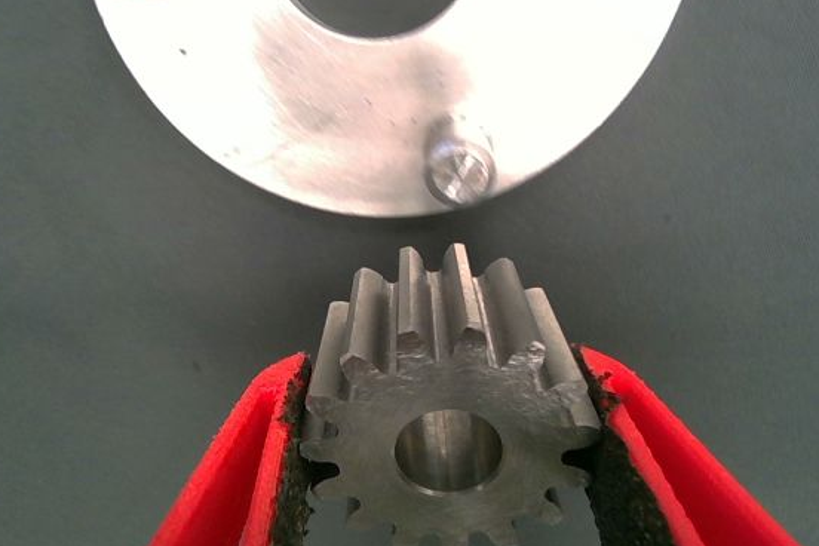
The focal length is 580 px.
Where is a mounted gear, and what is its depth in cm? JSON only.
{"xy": [450, 405], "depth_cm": 7.7}
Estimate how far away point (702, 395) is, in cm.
15.9
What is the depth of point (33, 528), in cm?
20.5
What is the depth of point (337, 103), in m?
0.136
